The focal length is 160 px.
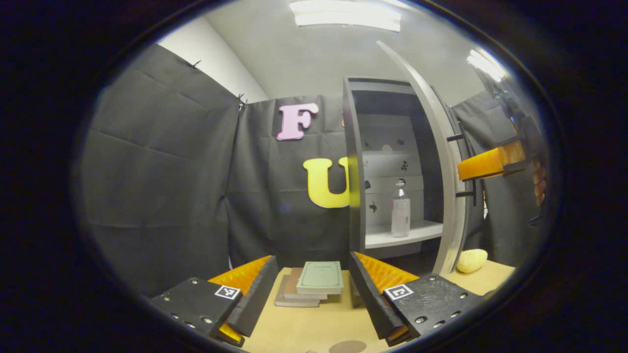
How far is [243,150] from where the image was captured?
677 millimetres

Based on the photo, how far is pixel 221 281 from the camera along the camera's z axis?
0.07m

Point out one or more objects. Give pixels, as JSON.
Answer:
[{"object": "coaster", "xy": [347, 347]}, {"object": "cabinet", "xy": [392, 161]}, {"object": "worktop", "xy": [303, 323]}, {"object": "bottle", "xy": [401, 210]}]

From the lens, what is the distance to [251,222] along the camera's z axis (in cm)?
67.0

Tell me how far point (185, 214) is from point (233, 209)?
0.901 ft

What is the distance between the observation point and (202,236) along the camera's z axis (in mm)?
579

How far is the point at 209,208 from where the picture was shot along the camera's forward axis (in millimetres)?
611

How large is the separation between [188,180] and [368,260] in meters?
0.82

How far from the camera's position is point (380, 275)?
0.297 feet

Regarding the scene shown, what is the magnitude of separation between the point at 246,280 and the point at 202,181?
72.8 cm

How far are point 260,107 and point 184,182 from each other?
1.902 feet

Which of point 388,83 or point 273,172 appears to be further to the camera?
point 273,172

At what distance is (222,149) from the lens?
2.182ft

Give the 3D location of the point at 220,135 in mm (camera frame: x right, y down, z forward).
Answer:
(-473, -255, 669)

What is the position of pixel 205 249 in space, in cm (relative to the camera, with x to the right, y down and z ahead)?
(-53.9, 39.9, 57.4)

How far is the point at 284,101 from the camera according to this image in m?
0.71
